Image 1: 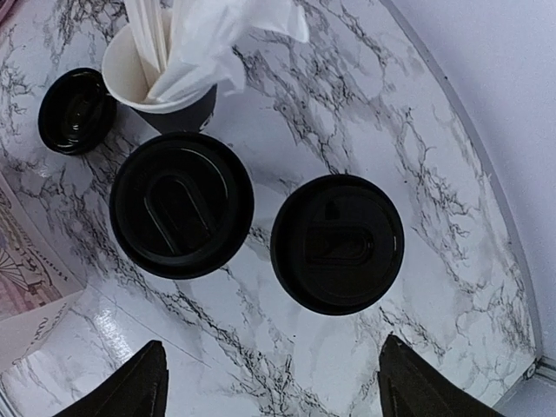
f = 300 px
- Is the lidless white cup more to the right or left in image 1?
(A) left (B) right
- (A)
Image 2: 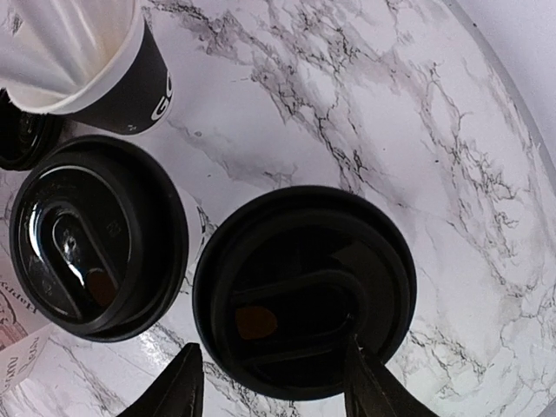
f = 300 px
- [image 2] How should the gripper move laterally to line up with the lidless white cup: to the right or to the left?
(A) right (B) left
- (B)
